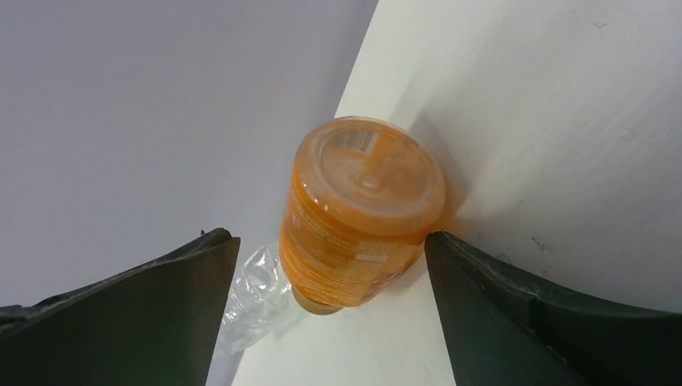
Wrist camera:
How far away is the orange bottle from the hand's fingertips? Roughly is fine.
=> 0.03 m.
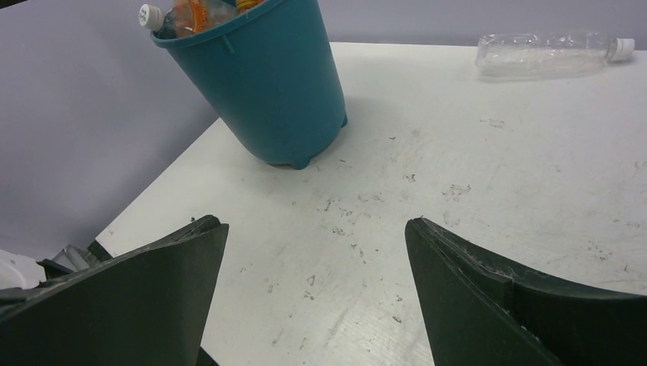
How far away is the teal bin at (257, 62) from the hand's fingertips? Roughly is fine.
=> 0.33 m.
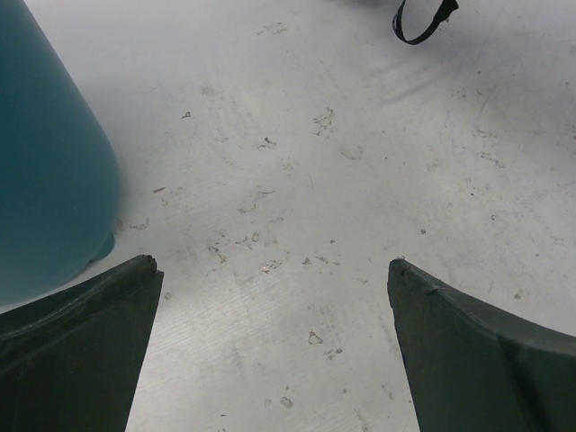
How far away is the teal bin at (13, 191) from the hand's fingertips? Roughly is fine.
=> 0.17 m.
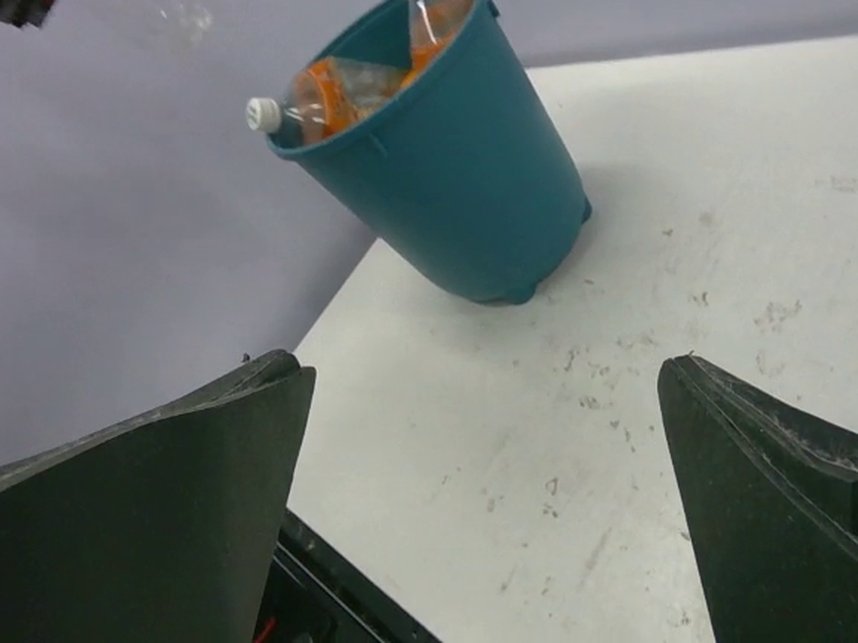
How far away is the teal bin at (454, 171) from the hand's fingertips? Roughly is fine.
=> 0.42 m.
